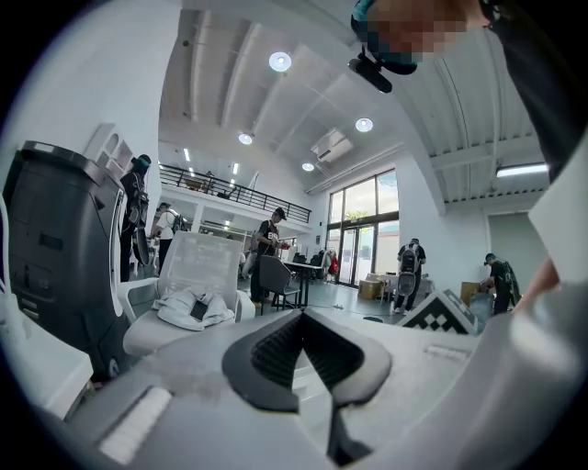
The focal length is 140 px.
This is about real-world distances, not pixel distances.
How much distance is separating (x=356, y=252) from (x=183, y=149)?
29.312 ft

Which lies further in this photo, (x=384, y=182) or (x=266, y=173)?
(x=266, y=173)

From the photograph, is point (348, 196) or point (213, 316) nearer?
point (213, 316)

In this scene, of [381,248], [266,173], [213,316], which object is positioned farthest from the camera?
[266,173]

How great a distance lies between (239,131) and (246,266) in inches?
251.24

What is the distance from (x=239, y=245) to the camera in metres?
0.858

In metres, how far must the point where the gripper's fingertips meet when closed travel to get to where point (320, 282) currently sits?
5.477

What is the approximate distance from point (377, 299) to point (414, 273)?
1519 millimetres

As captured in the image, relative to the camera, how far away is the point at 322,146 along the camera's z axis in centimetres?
437.6

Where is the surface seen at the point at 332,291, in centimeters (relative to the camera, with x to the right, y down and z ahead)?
(98.7, 149.5, 384.2)

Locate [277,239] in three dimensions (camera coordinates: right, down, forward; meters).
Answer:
(-0.334, -0.016, 2.171)

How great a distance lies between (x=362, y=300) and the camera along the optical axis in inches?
121.90

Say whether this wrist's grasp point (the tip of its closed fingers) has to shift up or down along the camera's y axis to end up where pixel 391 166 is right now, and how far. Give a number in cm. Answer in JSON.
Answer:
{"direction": "up", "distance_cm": 255.5}

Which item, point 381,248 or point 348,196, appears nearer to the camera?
point 381,248

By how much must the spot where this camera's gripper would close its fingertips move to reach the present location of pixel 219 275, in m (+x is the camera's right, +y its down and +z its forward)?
(-0.471, 0.156, 0.627)

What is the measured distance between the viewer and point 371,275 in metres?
3.663

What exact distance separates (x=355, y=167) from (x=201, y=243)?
561.9 centimetres

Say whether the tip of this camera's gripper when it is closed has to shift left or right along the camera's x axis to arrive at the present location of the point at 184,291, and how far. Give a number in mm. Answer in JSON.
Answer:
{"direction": "left", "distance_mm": 603}

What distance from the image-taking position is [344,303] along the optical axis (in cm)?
273.6

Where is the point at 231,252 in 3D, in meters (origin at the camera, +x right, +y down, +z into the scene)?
(-0.420, 0.080, 0.817)

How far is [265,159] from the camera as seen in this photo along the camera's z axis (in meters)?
5.991

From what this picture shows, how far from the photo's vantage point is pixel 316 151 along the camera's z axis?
15.458ft

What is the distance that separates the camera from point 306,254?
271.70 inches

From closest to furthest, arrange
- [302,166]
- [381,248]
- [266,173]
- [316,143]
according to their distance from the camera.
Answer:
[381,248] → [316,143] → [302,166] → [266,173]

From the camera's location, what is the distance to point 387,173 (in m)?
4.193

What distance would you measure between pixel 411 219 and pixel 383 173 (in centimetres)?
222.8

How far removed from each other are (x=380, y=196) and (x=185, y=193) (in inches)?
282.36
